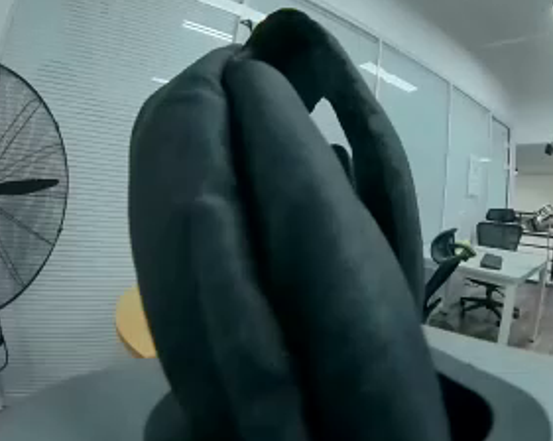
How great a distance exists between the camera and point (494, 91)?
9.945ft

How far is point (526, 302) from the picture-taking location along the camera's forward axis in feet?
9.12

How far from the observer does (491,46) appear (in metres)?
2.65

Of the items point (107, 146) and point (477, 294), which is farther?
point (477, 294)

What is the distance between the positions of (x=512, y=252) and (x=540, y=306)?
2.018 feet

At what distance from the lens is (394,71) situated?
6.795ft

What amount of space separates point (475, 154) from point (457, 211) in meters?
0.78

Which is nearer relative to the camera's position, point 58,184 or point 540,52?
point 58,184

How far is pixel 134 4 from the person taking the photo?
118.1 centimetres

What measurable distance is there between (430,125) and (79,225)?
268.6 cm

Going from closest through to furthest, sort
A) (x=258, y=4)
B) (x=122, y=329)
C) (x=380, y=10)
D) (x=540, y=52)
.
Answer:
(x=122, y=329) < (x=258, y=4) < (x=380, y=10) < (x=540, y=52)

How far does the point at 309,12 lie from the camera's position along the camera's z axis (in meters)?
1.63

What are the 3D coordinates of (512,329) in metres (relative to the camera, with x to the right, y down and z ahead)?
(2.161, 1.119, 2.224)

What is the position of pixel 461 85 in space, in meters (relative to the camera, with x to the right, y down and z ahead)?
(1.952, -1.430, 2.570)

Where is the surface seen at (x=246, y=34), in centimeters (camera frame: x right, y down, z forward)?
(-19.6, -102.1, 147.3)

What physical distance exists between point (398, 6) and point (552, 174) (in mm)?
3572

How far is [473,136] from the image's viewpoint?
284.3cm

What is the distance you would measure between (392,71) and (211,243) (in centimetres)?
249.9

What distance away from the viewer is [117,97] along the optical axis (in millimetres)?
1243

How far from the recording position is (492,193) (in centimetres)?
328.4

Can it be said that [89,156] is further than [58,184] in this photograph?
Yes

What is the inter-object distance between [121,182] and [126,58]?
22.53 inches

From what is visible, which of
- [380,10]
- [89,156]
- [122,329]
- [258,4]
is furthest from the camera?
[380,10]
